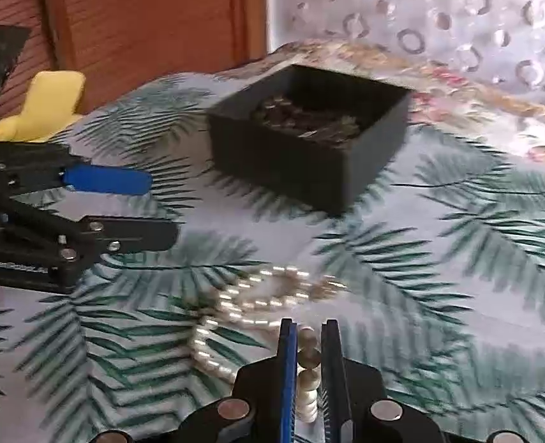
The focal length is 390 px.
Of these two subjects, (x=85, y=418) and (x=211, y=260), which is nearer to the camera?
(x=85, y=418)

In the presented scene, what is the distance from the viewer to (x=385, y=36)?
6.371ft

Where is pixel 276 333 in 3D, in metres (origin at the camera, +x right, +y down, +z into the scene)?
(0.002, 0.061, 0.210)

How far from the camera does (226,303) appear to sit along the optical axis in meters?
0.225

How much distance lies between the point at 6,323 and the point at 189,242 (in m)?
0.151

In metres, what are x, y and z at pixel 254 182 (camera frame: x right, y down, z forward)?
(-0.014, -0.031, 0.313)

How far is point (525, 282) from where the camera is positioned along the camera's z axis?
21.8 cm

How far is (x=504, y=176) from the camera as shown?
12.07 inches

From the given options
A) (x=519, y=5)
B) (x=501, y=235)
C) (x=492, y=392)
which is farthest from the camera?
(x=519, y=5)

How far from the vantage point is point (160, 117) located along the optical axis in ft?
1.430

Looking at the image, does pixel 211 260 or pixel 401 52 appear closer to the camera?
pixel 211 260

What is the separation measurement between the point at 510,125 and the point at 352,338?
1.085m

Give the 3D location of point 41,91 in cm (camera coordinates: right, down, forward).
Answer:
(-42.1, -23.4, 59.4)

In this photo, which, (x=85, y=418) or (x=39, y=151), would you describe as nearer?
(x=85, y=418)

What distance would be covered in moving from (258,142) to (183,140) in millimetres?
132

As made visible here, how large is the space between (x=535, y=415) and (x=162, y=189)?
12.33 inches

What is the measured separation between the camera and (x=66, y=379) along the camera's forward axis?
0.194m

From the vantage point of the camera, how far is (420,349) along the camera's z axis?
194mm

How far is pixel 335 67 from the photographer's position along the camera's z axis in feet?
4.183

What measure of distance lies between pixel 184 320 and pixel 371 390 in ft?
0.530

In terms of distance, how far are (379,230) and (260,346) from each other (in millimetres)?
118

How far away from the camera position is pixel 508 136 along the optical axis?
94.1 centimetres

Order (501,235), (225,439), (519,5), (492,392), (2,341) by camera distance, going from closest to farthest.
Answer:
(225,439) → (492,392) → (2,341) → (501,235) → (519,5)
